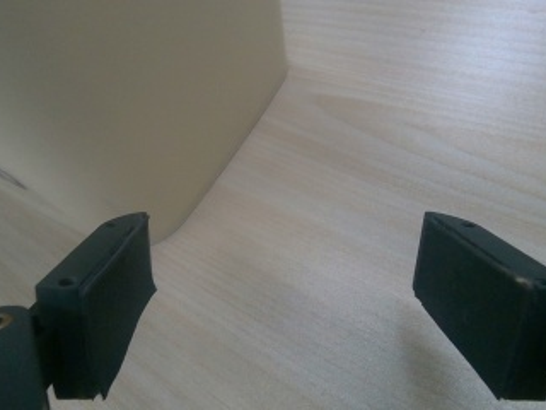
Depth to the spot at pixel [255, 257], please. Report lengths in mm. 144 mm.
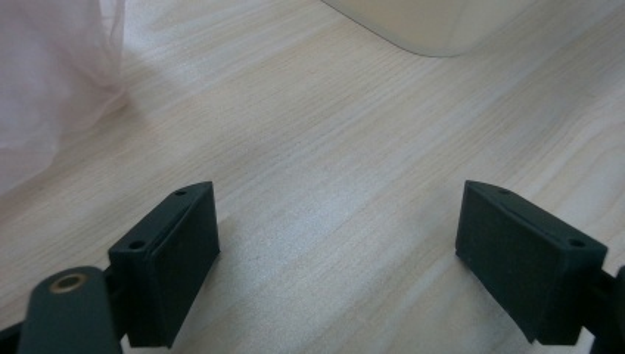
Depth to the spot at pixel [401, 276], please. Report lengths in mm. 101 mm.
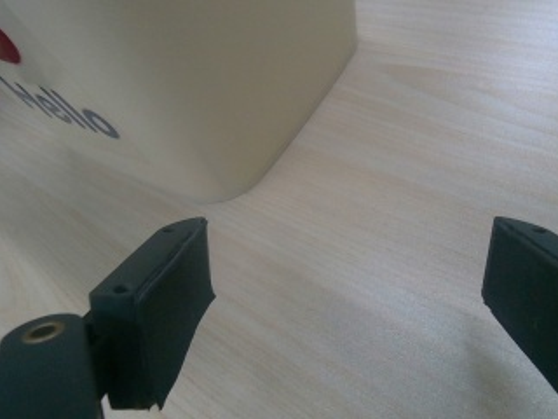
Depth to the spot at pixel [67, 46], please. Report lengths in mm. 115 mm.
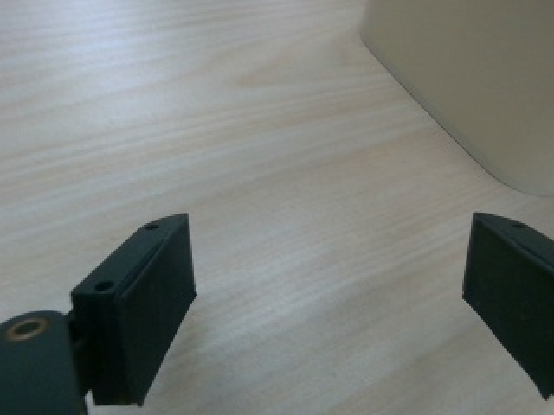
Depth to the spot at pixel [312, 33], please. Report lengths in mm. 204 mm.
